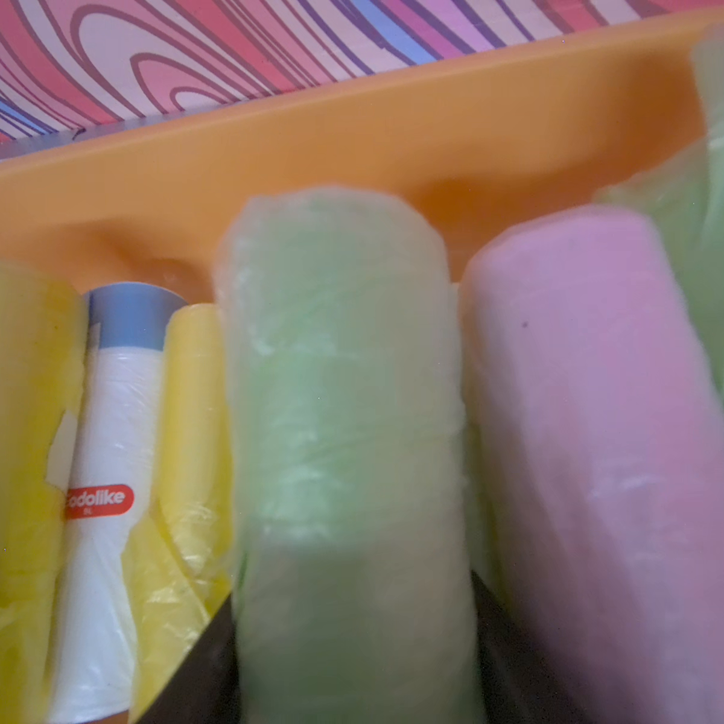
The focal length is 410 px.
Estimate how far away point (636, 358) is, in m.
0.080
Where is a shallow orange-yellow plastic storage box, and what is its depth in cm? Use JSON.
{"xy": [493, 137], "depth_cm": 15.6}
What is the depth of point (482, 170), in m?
0.168
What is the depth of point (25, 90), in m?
0.287
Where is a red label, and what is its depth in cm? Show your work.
Position in the image: (99, 501)
Opposite edges: (66, 504), (133, 498)
Span in the image = √((133 - 66)² + (504 - 498)²) = 67 px
True span ≈ 2.4 cm
Distance from the camera = focal length · true span / span in the image = 410 · 2.4 / 67 = 14.7 cm
